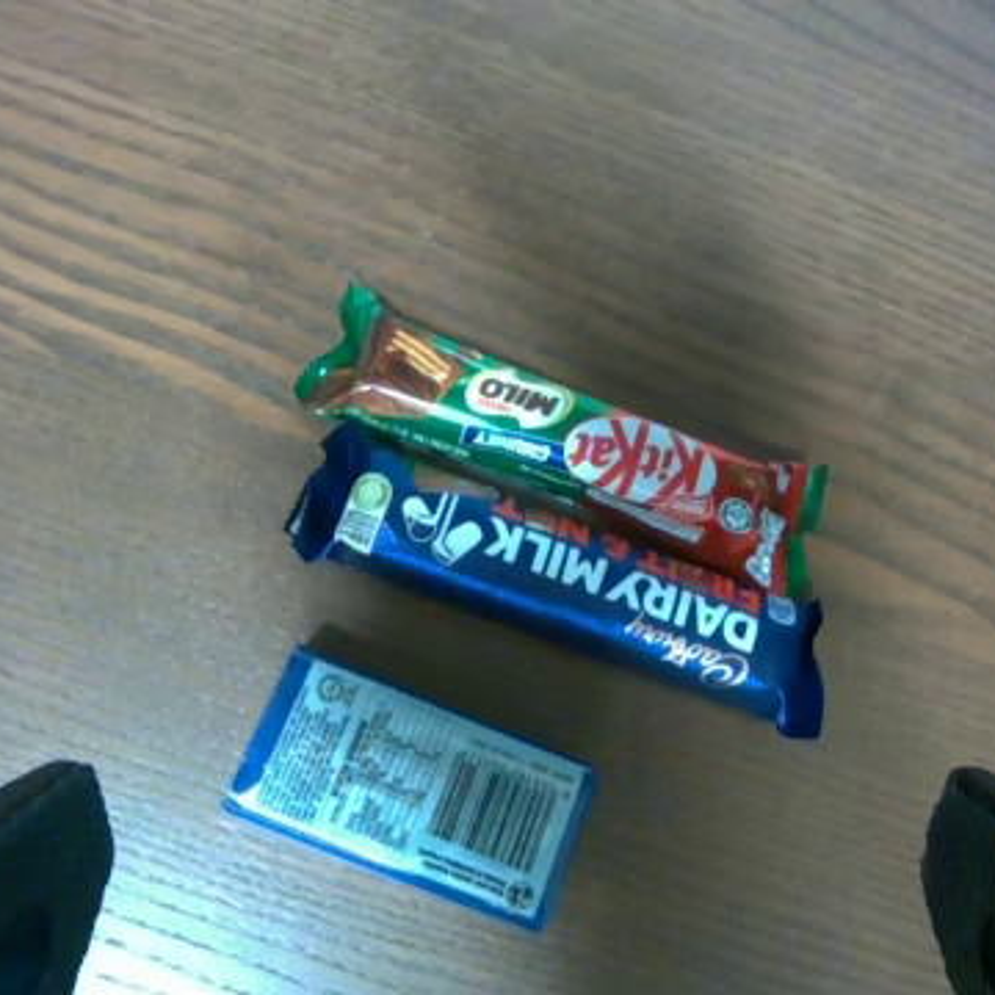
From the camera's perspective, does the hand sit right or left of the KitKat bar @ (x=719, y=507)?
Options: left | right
left

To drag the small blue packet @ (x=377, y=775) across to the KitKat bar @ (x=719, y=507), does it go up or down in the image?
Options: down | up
up

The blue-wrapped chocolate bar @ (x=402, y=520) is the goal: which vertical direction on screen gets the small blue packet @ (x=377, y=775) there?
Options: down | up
up

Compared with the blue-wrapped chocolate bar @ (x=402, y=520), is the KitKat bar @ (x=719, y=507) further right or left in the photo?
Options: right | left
right

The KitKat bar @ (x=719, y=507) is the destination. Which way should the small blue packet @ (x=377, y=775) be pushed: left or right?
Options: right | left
right

